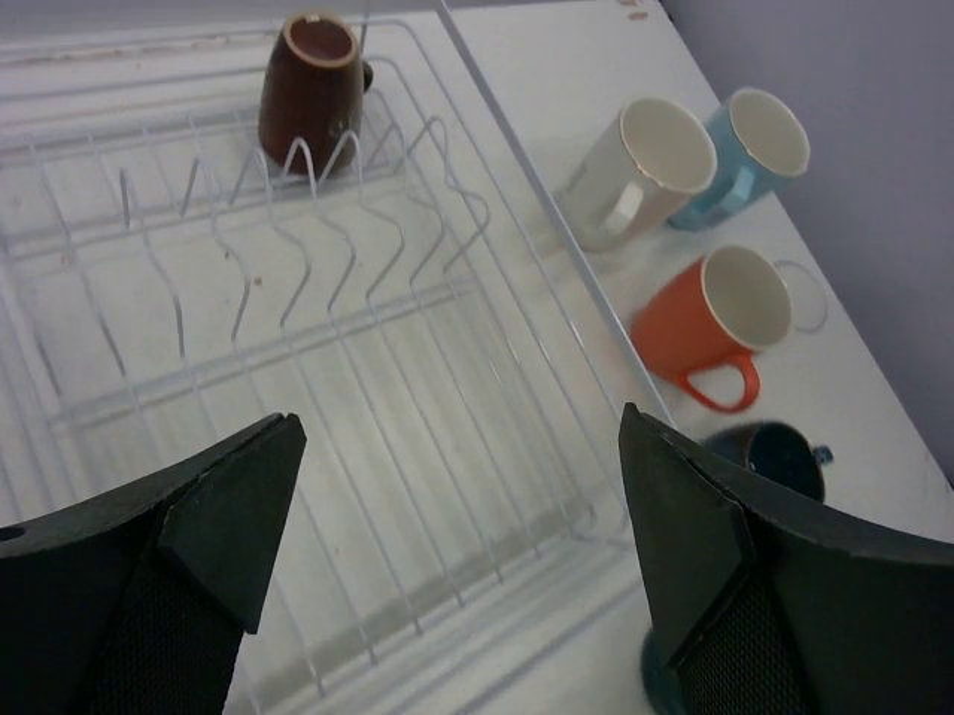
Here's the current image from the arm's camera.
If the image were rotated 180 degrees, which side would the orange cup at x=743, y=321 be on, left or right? left
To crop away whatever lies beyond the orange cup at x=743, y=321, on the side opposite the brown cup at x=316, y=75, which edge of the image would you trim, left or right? right
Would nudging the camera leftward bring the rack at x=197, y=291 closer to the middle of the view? yes
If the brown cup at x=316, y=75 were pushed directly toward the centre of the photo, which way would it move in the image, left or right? right
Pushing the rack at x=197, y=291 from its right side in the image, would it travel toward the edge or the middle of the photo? the edge
